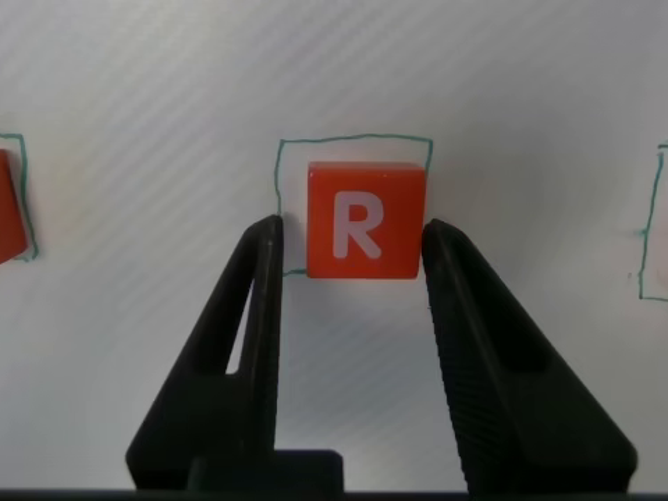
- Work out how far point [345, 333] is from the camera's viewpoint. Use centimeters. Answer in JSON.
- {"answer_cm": 14.1}
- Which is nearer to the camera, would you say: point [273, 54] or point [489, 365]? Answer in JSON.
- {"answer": "point [489, 365]"}
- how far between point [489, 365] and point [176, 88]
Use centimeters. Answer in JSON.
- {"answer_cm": 10.0}
